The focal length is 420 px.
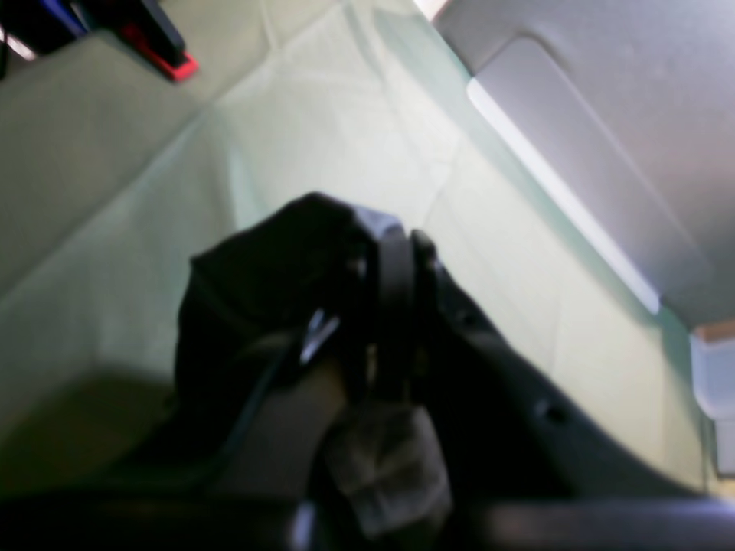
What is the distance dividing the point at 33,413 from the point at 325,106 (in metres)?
0.363

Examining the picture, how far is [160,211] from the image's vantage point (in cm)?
31.8

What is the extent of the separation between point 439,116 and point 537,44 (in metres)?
0.176

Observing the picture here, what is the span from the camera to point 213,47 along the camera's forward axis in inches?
15.73

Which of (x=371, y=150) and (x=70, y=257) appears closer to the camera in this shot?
(x=70, y=257)

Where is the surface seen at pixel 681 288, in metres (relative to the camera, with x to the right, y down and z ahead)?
(0.589, 0.025, 0.755)

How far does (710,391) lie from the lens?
2.455 feet

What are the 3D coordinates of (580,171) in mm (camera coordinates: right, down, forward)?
(351, -171, 673)

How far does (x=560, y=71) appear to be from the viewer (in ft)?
1.912

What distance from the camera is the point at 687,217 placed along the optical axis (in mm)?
655

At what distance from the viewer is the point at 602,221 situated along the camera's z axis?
719 millimetres

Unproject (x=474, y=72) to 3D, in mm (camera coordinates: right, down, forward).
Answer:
(164, -312, 635)

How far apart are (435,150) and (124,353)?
1.353 ft

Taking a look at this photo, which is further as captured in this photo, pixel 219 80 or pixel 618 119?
pixel 618 119

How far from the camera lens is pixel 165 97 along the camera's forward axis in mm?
355

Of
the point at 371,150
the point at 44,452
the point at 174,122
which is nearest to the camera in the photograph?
the point at 44,452

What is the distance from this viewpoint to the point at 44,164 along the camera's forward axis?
28.9cm

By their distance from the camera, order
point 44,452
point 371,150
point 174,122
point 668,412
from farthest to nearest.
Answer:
point 668,412
point 371,150
point 174,122
point 44,452

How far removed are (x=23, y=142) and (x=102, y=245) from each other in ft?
0.284

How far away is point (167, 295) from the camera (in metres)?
0.299

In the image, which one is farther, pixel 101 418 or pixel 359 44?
pixel 359 44

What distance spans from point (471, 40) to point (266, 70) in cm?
34.0

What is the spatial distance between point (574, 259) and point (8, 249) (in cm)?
65.4
